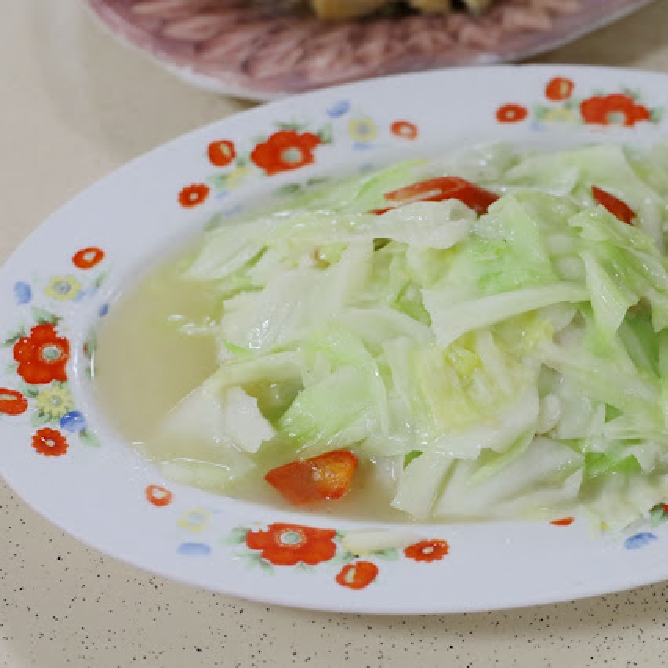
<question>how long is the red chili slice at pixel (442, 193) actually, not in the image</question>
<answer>approximately 3.4cm</answer>
